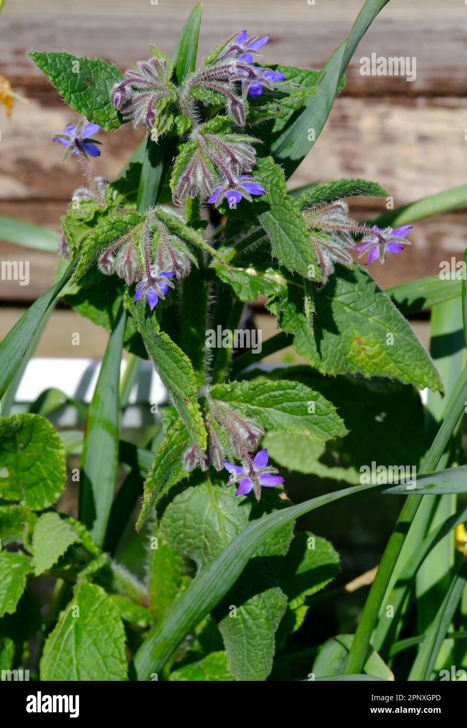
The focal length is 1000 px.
The longest visible dimension of the hairy green leaf near (254, 587) is 16.0 centimetres.
The real width of the long narrow leaf near (101, 439) is roughly 2.7 centimetres.
As far as I can tell, the hairy green leaf near (254, 587) is 80.4 centimetres from the camera.
